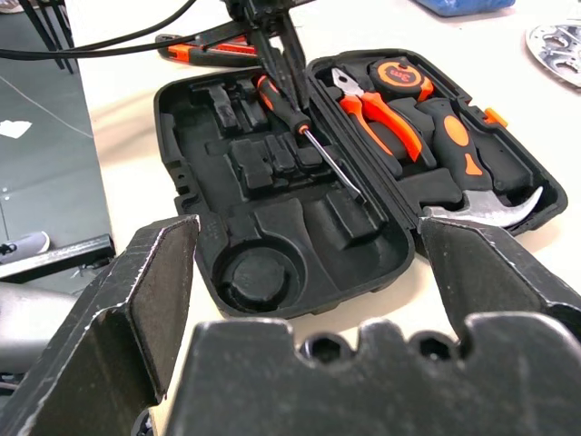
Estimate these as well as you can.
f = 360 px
the screwdriver at (x=289, y=109) depth estimate = 32.4 cm
point (x=521, y=361) distance to camera = 4.5 cm
real distance point (x=201, y=381) to the screwdriver at (x=289, y=109) = 30.3 cm
